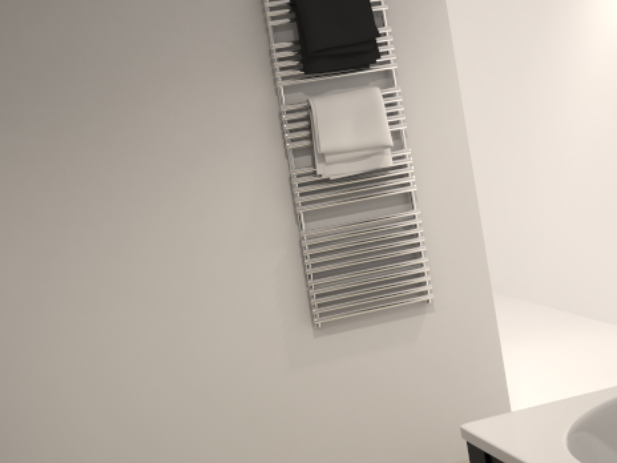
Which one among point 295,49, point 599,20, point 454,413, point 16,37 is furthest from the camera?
point 599,20

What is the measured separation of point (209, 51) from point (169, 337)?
1.03 m

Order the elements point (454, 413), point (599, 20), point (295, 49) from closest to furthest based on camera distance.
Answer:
point (295, 49)
point (454, 413)
point (599, 20)

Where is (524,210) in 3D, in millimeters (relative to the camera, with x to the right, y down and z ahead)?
(1276, -128, 7076)

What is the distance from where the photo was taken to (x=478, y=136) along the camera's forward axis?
7.47 m

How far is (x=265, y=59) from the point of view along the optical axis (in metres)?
4.28

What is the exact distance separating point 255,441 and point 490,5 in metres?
3.55

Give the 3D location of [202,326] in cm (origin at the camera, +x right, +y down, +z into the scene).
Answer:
(-38, 34, 428)

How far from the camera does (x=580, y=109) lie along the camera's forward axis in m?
6.24

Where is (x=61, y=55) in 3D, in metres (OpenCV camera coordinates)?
(-0.86, -0.61, 4.06)

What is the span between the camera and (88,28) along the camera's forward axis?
4.08 metres

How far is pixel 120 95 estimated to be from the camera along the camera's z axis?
413 cm

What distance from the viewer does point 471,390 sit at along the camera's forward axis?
4.61 m

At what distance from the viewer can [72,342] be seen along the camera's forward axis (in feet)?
13.6

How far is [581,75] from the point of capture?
20.2 ft

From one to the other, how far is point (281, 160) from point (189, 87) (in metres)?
0.43

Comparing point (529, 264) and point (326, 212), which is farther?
point (529, 264)

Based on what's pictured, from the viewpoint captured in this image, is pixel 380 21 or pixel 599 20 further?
pixel 599 20

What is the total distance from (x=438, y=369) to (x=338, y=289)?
52 cm

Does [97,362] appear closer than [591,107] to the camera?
Yes

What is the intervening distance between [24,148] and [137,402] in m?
0.98

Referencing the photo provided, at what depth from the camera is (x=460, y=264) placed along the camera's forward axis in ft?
15.0

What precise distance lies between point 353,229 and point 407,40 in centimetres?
74
